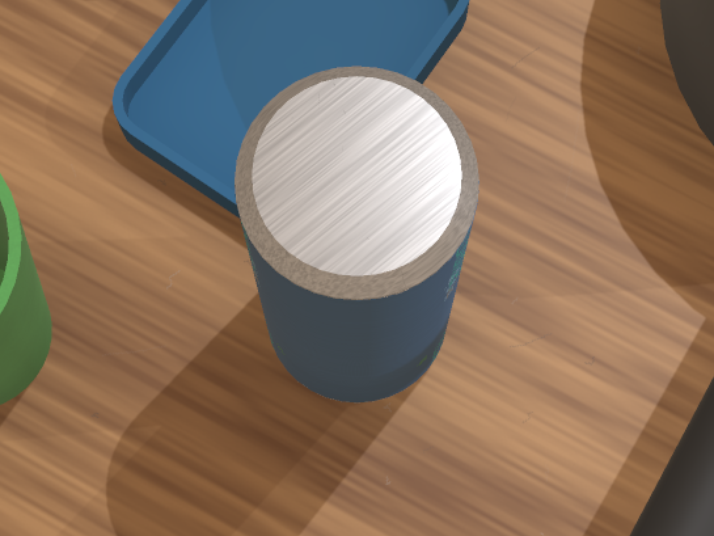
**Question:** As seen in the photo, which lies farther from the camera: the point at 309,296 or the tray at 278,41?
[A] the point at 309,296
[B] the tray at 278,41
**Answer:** B

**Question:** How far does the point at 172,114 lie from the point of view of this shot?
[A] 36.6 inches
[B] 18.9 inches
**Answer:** B

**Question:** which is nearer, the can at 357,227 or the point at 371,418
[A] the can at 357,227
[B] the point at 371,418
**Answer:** A

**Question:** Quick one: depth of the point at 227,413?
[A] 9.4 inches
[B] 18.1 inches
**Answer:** B

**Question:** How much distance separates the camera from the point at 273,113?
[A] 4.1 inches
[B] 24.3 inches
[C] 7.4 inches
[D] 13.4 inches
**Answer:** D

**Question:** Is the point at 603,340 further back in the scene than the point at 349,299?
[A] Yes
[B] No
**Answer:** A

